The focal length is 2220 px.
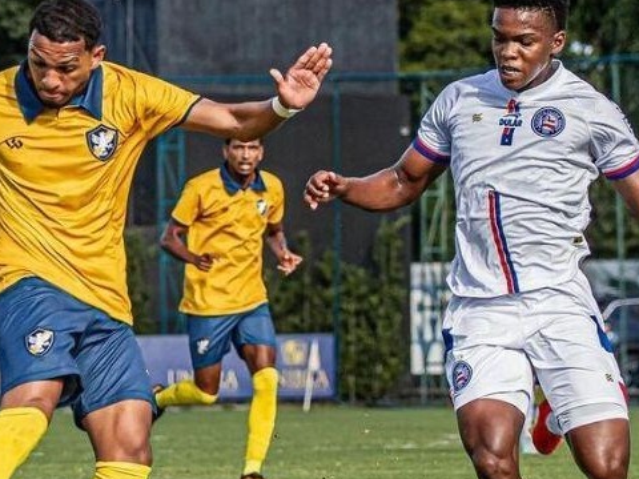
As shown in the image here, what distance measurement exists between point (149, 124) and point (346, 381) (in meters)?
18.2

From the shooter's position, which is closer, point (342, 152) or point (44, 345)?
point (44, 345)

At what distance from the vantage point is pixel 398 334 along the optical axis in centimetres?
2654

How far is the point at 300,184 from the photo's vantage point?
27.2m

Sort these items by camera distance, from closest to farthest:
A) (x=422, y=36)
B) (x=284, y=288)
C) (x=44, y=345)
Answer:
(x=44, y=345) < (x=284, y=288) < (x=422, y=36)

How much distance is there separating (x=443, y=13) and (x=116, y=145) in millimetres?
47888

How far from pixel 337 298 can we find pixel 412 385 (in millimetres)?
1387

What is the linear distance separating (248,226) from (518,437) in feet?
25.1

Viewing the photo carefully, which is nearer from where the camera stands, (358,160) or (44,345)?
(44,345)

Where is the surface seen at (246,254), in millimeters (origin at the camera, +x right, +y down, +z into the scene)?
(-502, 106, 15349)

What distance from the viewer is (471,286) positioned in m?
8.32

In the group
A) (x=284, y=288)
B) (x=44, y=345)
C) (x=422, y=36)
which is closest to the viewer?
(x=44, y=345)

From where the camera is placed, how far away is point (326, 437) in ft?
64.8

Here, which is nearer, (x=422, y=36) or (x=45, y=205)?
(x=45, y=205)

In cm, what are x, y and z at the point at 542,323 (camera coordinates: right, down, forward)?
(83, 31, 823)

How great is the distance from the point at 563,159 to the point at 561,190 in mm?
120

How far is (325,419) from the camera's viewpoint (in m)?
23.0

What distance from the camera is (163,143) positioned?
1038 inches

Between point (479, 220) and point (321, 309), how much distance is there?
59.4 ft

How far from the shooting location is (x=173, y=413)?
2536cm

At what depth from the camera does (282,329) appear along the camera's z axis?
86.1 feet

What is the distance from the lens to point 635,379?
27.2 meters

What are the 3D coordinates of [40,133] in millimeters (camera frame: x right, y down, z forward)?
(-1006, -382, 7992)
